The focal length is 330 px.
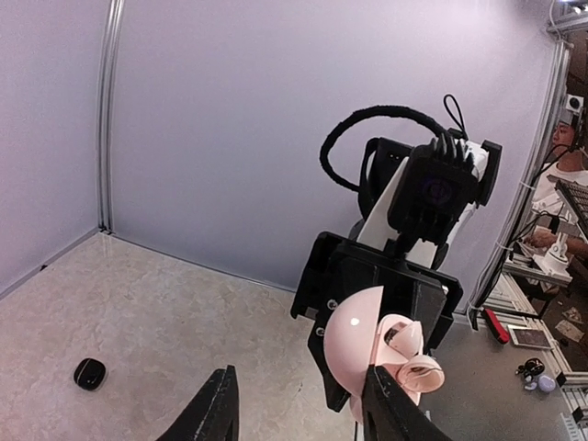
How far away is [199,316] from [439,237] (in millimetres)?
527

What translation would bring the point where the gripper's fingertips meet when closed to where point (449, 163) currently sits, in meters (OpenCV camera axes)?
(0.072, -0.078, 0.046)

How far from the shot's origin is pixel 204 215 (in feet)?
2.52

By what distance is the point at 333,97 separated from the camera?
621mm

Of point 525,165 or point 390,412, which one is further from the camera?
point 525,165

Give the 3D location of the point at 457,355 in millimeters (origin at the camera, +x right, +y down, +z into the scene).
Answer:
(348, 286, 595)

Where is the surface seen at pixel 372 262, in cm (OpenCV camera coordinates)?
(4.4, 2.4, 18.3)

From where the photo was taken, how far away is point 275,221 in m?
0.74

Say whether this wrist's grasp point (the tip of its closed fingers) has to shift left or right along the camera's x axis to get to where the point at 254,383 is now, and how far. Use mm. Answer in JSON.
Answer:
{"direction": "left", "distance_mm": 66}

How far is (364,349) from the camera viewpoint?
0.346 ft

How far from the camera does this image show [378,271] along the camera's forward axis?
0.18 meters

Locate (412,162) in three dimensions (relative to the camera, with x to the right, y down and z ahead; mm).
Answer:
(57, -29, 151)

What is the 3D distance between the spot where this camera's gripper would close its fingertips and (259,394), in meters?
0.42

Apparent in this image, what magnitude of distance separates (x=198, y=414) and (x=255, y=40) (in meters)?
0.68

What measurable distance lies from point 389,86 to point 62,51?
701 millimetres

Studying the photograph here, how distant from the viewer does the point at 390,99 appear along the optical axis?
0.60 m

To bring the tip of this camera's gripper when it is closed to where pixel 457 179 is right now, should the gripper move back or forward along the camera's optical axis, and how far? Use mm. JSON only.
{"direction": "forward", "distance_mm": 48}

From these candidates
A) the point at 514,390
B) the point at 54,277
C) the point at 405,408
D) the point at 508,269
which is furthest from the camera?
the point at 508,269

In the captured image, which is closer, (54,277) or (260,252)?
(54,277)

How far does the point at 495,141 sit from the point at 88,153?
963 mm

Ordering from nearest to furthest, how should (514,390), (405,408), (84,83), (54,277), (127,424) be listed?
(405,408) < (127,424) < (514,390) < (54,277) < (84,83)

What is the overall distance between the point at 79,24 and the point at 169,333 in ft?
2.27

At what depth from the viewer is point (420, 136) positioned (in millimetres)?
616

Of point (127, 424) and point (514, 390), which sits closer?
point (127, 424)

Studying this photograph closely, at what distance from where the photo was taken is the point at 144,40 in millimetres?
630

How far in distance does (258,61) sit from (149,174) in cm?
38.6

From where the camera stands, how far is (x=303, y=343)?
579 millimetres
